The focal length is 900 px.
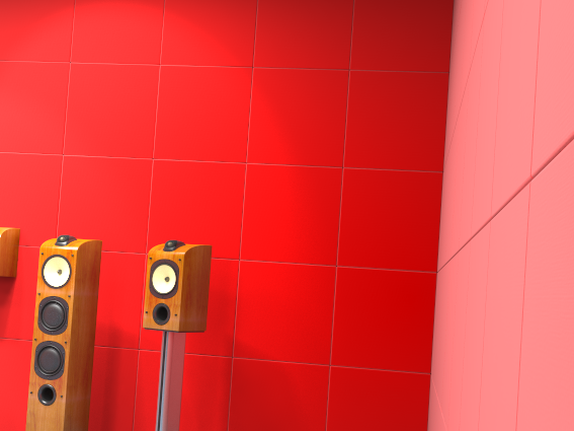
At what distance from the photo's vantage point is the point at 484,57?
76.3 inches

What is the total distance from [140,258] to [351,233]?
1111mm

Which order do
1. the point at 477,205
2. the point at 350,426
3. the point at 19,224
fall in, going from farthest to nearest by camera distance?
1. the point at 19,224
2. the point at 350,426
3. the point at 477,205

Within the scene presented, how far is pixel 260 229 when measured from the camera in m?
4.60

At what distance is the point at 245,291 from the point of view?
180 inches

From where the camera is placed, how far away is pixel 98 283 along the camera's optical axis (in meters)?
4.36

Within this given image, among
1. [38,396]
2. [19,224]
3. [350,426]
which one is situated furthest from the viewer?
[19,224]

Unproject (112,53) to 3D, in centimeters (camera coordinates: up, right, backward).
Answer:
(86, -93, -480)

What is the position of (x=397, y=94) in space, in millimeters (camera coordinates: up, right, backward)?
(605, 554, -4572)

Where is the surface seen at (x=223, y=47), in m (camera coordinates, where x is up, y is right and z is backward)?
(0.88, -0.33, -4.72)

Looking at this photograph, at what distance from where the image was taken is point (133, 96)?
476 centimetres

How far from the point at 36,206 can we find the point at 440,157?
7.01 feet

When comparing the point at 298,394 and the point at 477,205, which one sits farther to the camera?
the point at 298,394

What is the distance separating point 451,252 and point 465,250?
82cm

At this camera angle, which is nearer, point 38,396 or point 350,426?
point 38,396

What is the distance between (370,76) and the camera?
4.60 meters

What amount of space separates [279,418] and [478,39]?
8.99ft

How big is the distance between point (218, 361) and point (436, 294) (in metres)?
1.16

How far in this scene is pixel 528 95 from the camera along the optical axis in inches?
42.5

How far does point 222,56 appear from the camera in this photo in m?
4.71

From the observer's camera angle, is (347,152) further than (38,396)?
Yes

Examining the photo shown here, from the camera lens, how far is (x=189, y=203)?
4663mm

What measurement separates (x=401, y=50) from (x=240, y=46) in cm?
83
